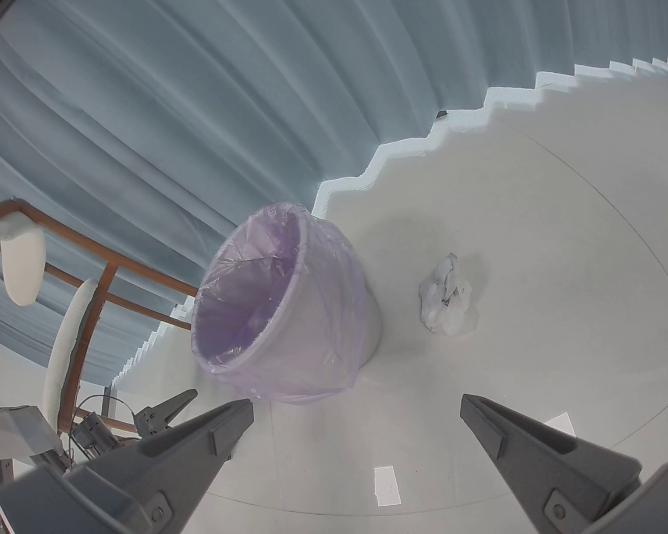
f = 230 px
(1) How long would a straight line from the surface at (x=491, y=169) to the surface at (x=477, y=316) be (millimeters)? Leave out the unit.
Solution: 327
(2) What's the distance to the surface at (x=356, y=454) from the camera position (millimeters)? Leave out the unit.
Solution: 290
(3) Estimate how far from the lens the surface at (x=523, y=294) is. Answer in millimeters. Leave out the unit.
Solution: 264
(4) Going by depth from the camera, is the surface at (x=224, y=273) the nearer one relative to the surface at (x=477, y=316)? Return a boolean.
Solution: false
